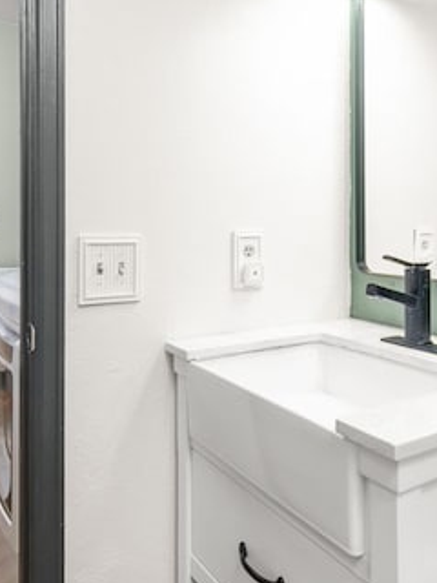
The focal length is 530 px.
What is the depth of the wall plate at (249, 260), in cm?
125.9
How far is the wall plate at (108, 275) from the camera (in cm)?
108.5
